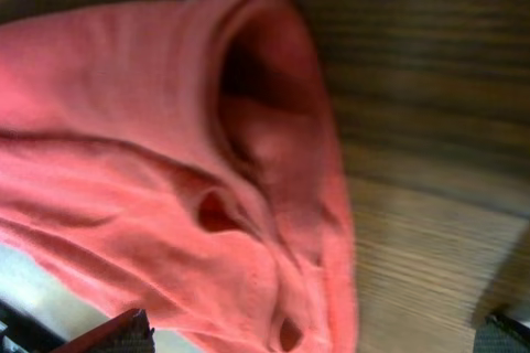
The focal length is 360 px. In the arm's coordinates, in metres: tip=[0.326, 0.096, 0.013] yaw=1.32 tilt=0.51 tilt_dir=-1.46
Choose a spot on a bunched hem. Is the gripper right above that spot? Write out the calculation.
Bunched hem: pixel (262, 221)
Where the gripper would land: (348, 273)
Offset right in the picture ≈ -0.024 m
Offset up in the picture ≈ 0.018 m
Picture right, in the arm's axes = (cos(yaw), sin(yaw)) = (cos(1.32), sin(1.32)) = (0.248, 0.969)
Picture up, in the arm's axes = (-sin(yaw), cos(yaw)) = (-0.969, 0.248)
Move = offset right × picture right + offset up × picture up = -0.024 × (0.248, 0.969) + 0.018 × (-0.969, 0.248) = (-0.023, -0.019) m
Target = tip + move = (0.326, 0.096) + (-0.023, -0.019) = (0.303, 0.077) m
Length of the move = √((-0.023)² + (-0.019)²) = 0.030 m
Lined up (within 0.02 m)? 0.030 ≥ 0.02, so no
